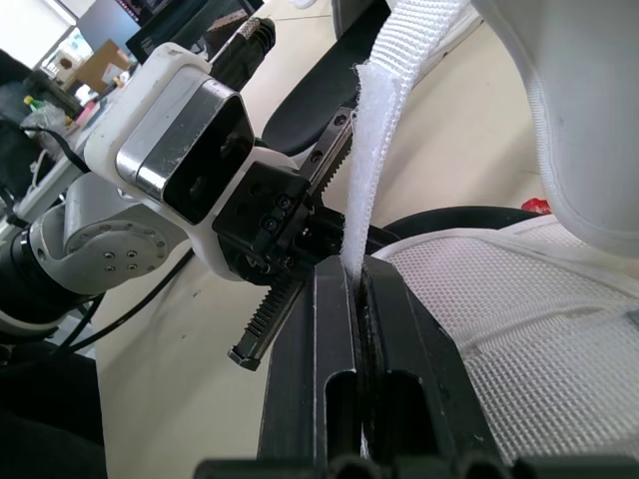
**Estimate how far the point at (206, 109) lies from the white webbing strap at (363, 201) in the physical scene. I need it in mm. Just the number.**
64

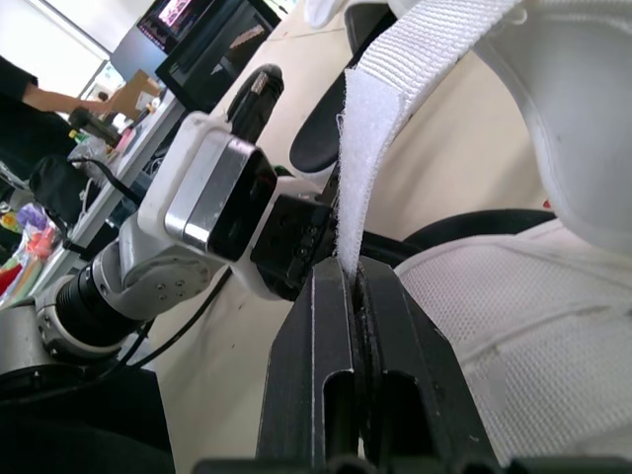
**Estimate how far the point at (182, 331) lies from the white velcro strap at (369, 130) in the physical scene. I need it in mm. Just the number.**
300

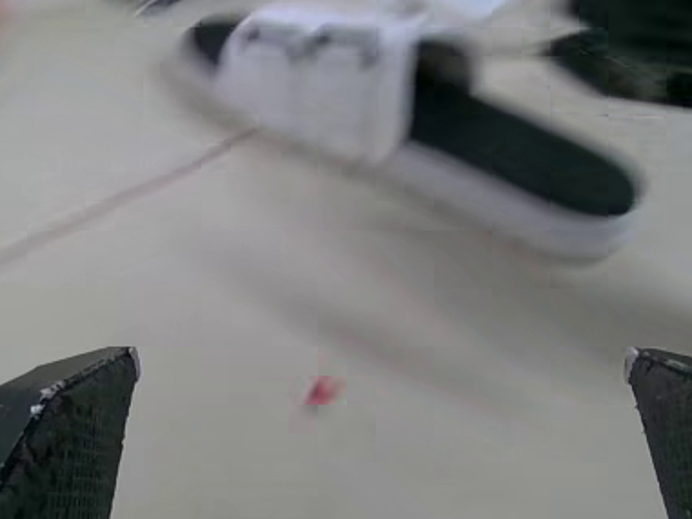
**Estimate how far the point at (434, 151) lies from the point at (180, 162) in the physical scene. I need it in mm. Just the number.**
128

